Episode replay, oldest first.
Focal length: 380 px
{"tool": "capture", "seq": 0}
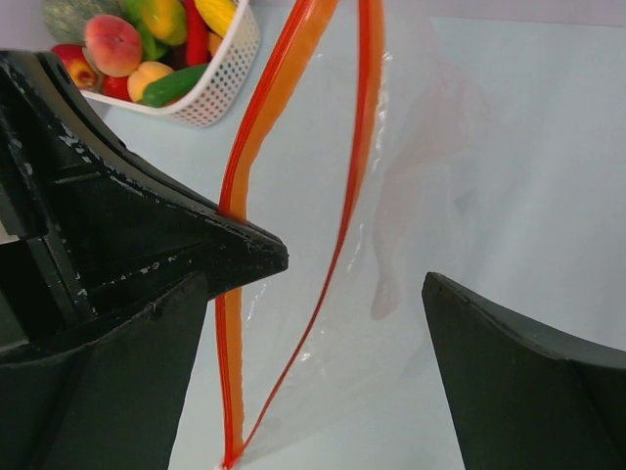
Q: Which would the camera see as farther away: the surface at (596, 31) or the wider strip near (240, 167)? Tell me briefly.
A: Farther: the surface at (596, 31)
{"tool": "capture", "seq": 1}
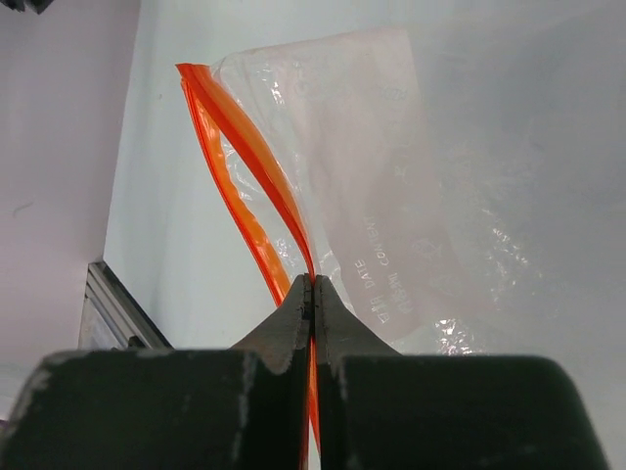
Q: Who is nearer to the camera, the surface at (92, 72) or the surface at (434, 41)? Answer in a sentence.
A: The surface at (434, 41) sits closer.
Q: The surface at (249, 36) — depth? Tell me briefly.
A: Around 15.9 in.
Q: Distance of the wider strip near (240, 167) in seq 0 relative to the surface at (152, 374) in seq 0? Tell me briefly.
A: Roughly 3.6 in.
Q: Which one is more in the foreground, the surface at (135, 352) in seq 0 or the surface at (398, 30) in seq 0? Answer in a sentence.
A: The nearer one is the surface at (135, 352) in seq 0.
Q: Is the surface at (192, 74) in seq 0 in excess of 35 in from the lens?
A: no
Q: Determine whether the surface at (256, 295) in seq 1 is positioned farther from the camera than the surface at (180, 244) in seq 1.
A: no
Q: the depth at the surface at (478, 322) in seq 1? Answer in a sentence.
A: The depth is 10.6 in.
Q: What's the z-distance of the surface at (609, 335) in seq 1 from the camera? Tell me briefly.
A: Maybe 8.8 in.
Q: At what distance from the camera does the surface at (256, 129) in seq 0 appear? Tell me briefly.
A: About 6.0 in.
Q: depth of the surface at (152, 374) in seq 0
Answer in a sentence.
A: The depth is 3.9 in.
